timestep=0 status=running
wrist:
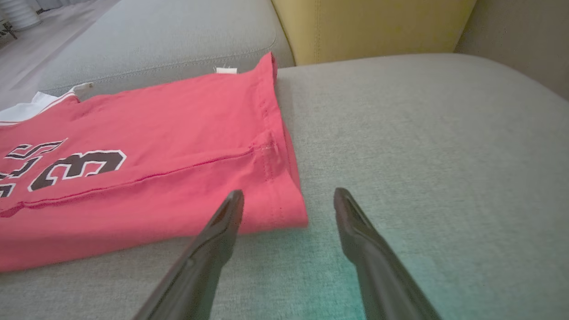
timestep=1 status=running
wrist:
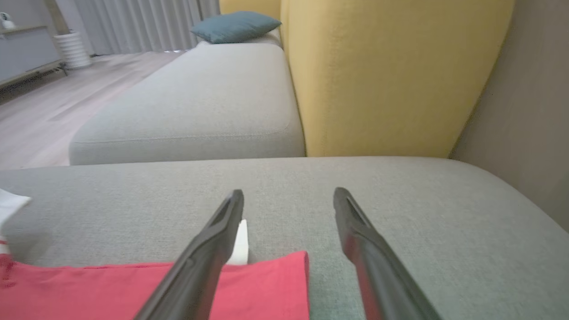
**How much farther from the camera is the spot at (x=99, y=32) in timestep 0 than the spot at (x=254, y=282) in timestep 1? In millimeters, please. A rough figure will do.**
362

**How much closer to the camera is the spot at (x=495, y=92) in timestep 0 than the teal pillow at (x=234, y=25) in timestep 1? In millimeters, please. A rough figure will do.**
1177

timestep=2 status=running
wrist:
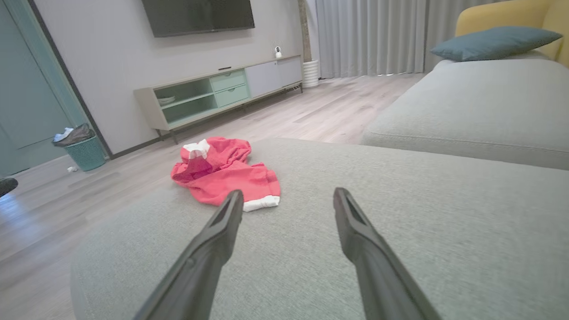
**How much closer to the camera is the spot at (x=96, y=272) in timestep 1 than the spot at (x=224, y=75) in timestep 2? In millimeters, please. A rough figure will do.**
2112

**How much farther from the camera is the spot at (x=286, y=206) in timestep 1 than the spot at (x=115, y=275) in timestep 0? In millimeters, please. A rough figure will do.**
125

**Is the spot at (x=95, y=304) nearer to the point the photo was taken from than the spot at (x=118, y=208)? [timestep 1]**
Yes

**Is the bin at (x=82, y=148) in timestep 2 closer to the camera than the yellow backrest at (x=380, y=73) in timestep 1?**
No

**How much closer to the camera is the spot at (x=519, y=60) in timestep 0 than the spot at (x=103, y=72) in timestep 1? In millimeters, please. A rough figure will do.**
2058

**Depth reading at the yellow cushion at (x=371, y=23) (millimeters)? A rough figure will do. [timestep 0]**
380

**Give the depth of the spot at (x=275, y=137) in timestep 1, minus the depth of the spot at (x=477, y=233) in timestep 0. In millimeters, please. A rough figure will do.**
381

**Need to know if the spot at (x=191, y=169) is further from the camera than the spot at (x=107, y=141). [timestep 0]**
No

